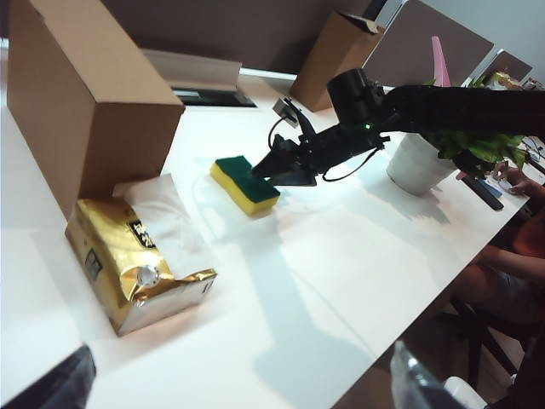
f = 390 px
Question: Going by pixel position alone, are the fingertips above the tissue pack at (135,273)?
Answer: no

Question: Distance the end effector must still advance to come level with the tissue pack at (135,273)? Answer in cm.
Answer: around 22.5cm

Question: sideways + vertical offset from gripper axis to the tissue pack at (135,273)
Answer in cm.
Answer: 13.0cm to the left / 15.5cm down

